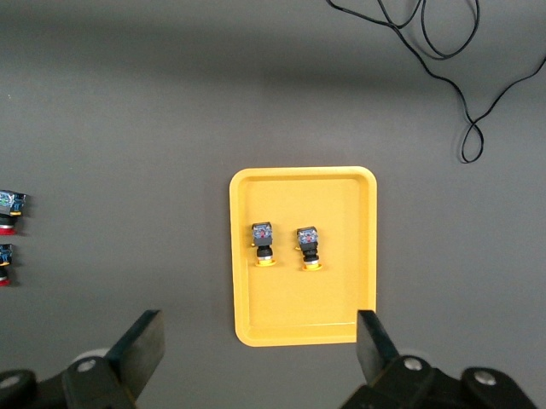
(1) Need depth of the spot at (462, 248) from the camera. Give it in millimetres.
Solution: 640 millimetres
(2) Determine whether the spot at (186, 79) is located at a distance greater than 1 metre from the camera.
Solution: no
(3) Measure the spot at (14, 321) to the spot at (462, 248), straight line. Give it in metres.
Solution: 0.881 metres
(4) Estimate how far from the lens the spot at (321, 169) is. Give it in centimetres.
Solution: 59.0 centimetres
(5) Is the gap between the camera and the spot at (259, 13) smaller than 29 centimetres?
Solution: no
